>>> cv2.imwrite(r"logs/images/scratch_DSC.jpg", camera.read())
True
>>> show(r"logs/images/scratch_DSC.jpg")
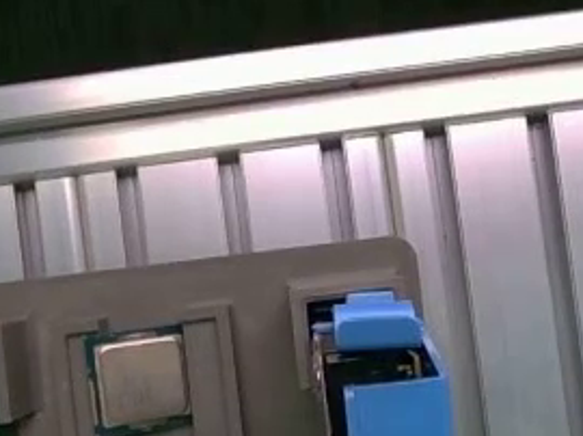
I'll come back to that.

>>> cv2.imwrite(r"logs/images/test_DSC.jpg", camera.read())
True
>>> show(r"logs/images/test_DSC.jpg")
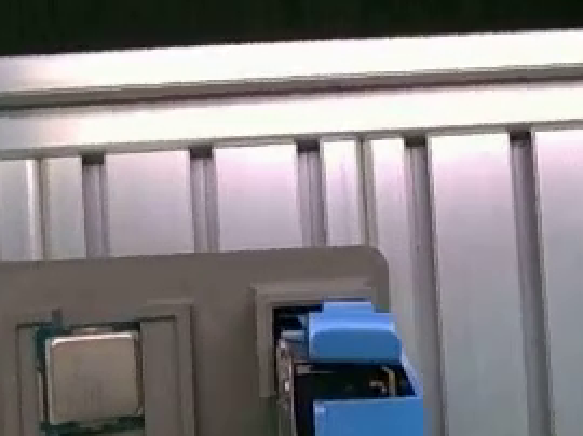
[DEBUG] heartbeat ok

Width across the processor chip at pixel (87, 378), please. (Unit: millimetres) 32
